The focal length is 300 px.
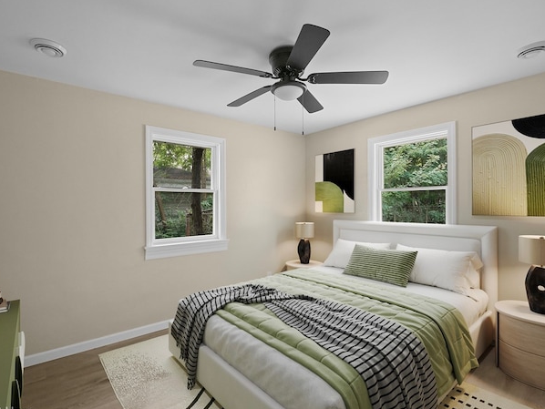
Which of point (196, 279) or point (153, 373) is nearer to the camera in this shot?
point (153, 373)

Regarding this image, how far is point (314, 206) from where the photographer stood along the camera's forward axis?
4.77 meters

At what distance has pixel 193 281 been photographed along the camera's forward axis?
12.0 ft

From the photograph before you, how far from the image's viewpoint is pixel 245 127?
4157mm

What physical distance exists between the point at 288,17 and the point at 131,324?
10.6ft

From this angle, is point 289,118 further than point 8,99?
Yes

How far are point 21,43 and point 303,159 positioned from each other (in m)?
3.67

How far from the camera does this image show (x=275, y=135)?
4523mm

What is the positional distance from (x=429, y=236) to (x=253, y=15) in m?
2.83

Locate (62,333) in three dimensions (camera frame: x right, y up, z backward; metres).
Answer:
(-2.00, -1.23, -2.76)

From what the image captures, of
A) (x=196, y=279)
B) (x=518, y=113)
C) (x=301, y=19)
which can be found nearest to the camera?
(x=301, y=19)

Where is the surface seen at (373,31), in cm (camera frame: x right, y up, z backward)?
(68, 117, -204)

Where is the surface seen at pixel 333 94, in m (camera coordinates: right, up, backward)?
(0.64, 1.16, -3.16)

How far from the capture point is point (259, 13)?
6.00 feet

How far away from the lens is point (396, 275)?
9.64ft

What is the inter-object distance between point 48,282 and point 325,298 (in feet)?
8.30

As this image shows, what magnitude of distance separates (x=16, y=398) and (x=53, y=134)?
2.14 m

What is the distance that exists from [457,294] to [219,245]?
2.65 m

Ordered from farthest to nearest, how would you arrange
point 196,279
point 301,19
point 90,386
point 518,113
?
point 196,279 → point 518,113 → point 90,386 → point 301,19

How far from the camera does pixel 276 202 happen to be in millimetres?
4527

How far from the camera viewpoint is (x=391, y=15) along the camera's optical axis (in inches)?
74.0

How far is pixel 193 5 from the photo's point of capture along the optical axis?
1.75 meters

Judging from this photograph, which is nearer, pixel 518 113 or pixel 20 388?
pixel 20 388
